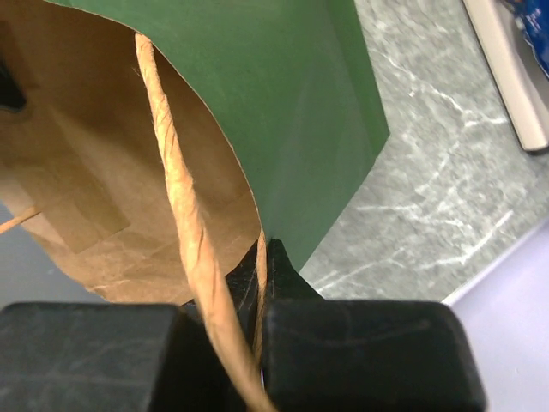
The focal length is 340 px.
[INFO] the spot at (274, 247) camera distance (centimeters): 12.9
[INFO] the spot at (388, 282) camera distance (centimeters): 45.4
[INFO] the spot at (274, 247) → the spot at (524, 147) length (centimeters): 45.6
